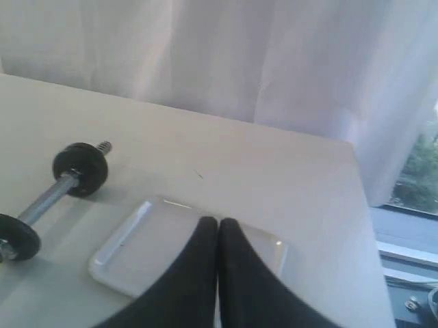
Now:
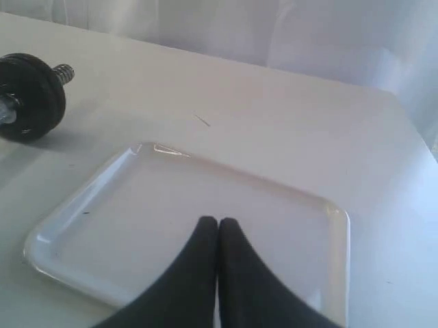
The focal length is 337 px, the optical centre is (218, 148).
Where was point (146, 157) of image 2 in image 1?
[159, 205]
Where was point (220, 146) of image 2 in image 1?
[209, 195]
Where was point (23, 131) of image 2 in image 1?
[81, 191]
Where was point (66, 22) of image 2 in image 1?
[100, 89]
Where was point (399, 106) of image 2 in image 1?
[351, 157]
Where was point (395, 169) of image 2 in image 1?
[331, 211]
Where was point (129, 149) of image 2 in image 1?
[147, 201]
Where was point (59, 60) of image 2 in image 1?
[98, 126]
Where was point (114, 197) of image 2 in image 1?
[138, 234]
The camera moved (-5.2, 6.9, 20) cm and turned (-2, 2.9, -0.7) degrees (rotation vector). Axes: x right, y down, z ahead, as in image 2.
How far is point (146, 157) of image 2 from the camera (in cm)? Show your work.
In image 1: (159, 205)
Lens distortion: small
With the camera's turn undone = (159, 205) rotated by (2, -2.9, 0.7) degrees = (141, 193)
Parallax in y = 193 - 157 = 36 px
Pixels from centre = 193 - 148 = 45 px
Depth = (focal length × move down - pixels from centre × move ahead) / parallax = (337 × 6.9 - 45 × 20) / 36 = (2325.3 - 900) / 36 = 1425.3 / 36 = 39.6 cm
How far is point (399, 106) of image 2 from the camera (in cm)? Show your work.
In image 1: (351, 157)
Lens distortion: small
With the camera's turn undone = (351, 157) rotated by (2, -2.9, 0.7) degrees = (332, 147)
Parallax in x = 332 - 399 = -67 px
Pixels from centre = 332 - 218 = 114 px
Depth = (focal length × move right - pixels from centre × move ahead) / parallax = (337 × (-5.2) - 114 × 20) / (-67) = (-1752.4 - 2280) / (-67) = -4032.4 / (-67) = 60.2 cm
